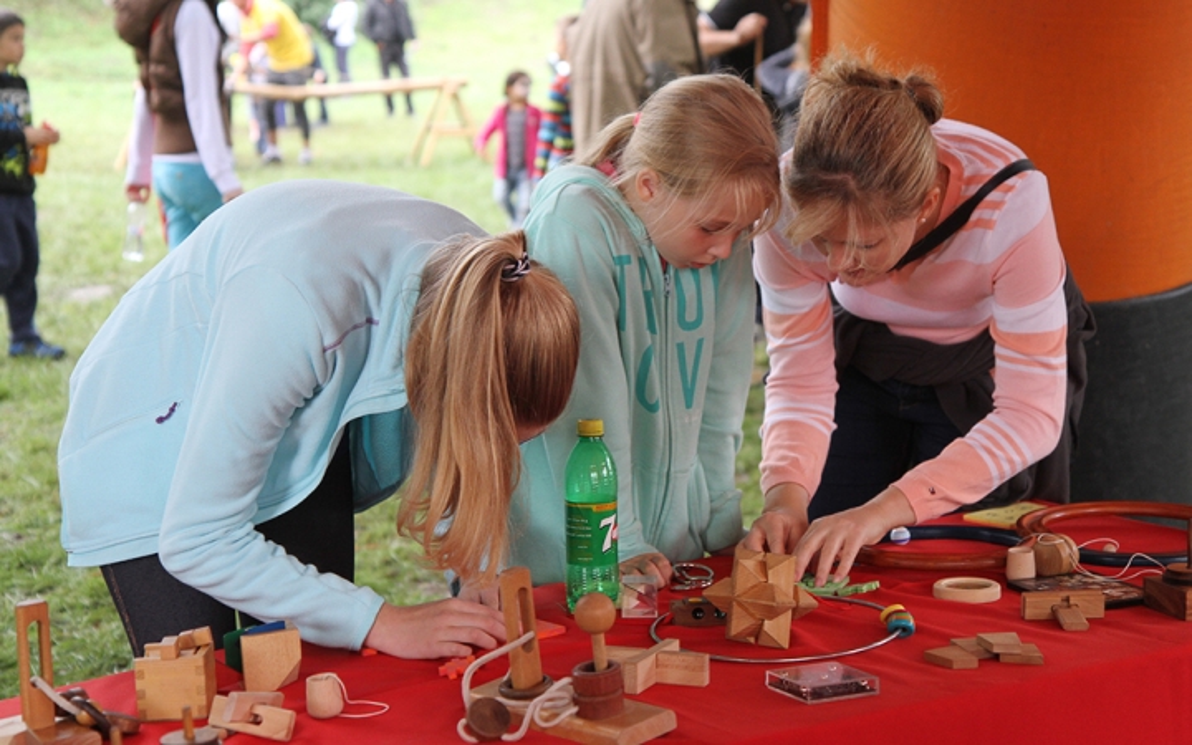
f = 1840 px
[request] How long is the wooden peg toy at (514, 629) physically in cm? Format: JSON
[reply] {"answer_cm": 14}
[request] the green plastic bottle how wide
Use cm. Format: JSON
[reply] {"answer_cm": 6}
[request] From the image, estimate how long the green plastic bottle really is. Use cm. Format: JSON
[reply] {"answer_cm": 22}
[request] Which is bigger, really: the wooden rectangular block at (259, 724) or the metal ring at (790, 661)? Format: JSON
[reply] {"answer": "metal ring"}
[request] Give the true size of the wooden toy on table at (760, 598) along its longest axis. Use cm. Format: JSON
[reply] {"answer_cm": 13}
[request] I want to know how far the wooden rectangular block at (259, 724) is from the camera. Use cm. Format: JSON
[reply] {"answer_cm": 196}
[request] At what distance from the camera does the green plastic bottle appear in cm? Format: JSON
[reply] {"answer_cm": 226}
